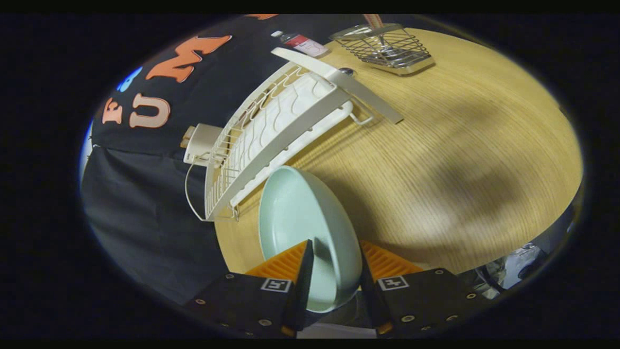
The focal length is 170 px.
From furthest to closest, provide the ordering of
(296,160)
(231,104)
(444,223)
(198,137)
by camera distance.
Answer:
1. (231,104)
2. (198,137)
3. (296,160)
4. (444,223)

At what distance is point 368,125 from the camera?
180 mm

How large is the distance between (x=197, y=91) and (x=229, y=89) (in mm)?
156

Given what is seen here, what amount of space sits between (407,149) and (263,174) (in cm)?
23.5

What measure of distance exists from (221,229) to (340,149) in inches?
18.79

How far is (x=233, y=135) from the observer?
566 mm

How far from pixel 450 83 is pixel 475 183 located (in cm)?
12.4

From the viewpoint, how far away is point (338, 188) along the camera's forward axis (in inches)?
7.22

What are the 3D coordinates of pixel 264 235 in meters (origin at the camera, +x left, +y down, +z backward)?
(0.065, 0.097, -0.225)

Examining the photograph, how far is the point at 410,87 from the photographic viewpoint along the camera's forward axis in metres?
0.147

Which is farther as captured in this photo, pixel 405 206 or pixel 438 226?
pixel 405 206

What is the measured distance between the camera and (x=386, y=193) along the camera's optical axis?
14.4 cm

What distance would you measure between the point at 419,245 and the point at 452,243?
1.10 inches

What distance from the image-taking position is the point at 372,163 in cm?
16.3

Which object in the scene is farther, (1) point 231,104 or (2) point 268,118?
(1) point 231,104

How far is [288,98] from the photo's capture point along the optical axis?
32.1 centimetres

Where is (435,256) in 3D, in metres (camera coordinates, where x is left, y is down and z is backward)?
(-0.096, 0.072, -0.093)

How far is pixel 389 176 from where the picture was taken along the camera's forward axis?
0.147 metres

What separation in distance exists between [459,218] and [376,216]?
0.075 metres

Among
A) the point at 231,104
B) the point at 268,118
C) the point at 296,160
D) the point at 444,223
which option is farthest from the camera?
the point at 231,104

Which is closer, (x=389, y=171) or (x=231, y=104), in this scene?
(x=389, y=171)

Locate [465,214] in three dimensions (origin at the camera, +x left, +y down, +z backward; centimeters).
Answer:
(-11.6, 3.3, -8.9)

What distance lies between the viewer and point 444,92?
0.384ft
